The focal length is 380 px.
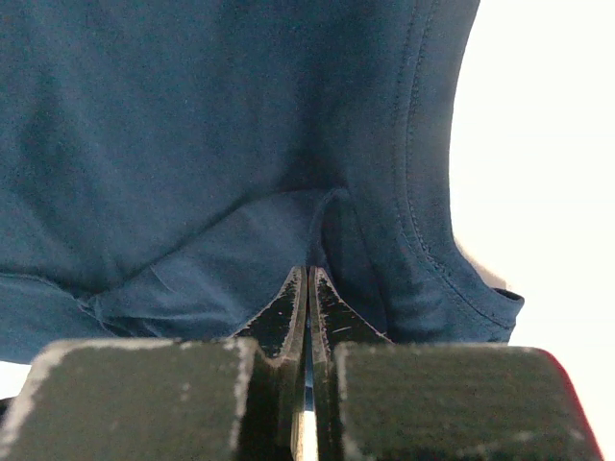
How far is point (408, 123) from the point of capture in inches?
6.02

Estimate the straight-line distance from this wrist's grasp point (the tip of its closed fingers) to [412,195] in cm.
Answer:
5.6

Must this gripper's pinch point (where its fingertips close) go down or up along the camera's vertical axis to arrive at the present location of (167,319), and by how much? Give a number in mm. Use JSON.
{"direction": "down", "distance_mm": 35}

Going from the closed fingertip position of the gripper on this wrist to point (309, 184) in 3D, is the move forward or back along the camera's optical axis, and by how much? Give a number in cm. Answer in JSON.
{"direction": "forward", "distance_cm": 2.8}

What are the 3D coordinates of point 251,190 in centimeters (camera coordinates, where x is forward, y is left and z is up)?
(18.5, 3.0, 2.1)

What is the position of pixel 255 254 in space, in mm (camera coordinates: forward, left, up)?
(194, 29, -11)

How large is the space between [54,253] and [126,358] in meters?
0.256

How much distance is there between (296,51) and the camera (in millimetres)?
157

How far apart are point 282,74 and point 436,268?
0.359 ft

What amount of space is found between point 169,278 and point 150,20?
0.130 meters

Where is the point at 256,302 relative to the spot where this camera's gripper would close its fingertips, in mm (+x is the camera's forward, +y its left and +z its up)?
(51, 29, -20)

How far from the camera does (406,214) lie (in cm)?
16.4

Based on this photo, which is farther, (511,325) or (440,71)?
(511,325)

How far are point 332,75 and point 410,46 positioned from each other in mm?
33

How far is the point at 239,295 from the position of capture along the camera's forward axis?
0.202 meters

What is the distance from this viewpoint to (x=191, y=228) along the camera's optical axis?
0.668ft

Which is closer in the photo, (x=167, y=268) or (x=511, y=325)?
(x=511, y=325)

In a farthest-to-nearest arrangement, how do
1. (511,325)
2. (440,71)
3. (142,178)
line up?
(142,178), (511,325), (440,71)

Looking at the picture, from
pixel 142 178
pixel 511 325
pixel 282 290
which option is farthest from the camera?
pixel 142 178

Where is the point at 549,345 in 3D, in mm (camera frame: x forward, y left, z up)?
(177, -113, -54)

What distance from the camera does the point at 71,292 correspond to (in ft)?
0.805

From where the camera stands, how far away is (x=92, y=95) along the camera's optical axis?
0.189 m

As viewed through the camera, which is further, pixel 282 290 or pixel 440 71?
pixel 440 71

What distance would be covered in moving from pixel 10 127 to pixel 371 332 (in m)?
0.238

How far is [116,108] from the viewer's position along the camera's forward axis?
0.188 metres

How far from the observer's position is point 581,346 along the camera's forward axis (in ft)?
0.569

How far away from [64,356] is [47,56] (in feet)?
0.701
